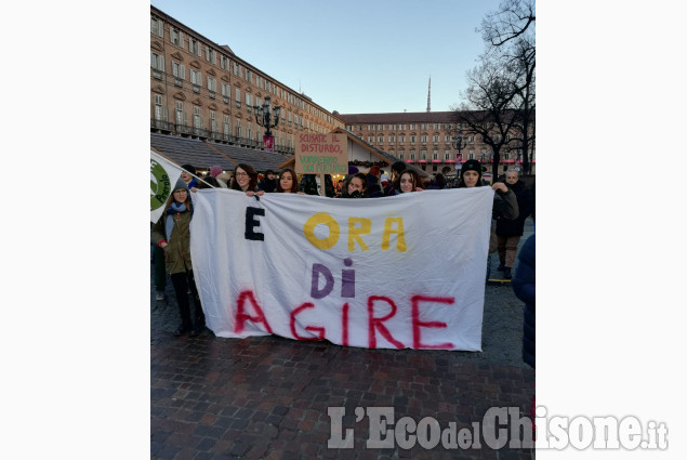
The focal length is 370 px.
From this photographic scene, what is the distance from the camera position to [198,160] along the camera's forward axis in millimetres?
20219

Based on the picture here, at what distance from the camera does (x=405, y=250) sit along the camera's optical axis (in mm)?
3893

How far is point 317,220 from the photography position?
4.13 meters

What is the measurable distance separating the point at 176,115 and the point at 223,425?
40576 millimetres

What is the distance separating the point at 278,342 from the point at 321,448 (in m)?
1.70

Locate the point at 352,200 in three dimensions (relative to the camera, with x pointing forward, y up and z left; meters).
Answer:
(4.04, 0.32, -0.09)

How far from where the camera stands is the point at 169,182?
4680mm

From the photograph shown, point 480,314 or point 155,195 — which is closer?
point 480,314

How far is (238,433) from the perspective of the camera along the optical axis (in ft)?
8.71

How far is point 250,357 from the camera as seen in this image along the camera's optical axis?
3.77 meters

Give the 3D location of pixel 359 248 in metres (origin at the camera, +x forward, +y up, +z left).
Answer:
(4.00, -0.20, -0.17)

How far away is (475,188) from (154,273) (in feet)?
17.3

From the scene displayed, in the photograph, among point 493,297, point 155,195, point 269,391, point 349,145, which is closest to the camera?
point 269,391

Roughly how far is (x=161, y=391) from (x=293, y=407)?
1.22 metres

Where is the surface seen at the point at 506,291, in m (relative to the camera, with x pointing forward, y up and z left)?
(5.79, -0.96, -2.54)

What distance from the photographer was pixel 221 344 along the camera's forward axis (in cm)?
409

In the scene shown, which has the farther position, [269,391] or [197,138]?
[197,138]

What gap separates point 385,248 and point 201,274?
2.20m

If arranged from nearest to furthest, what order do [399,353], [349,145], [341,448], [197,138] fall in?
[341,448], [399,353], [349,145], [197,138]

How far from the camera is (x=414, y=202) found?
389 cm

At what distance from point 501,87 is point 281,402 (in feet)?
83.7

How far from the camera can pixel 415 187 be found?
4.41 metres

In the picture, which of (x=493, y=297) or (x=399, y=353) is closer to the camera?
(x=399, y=353)
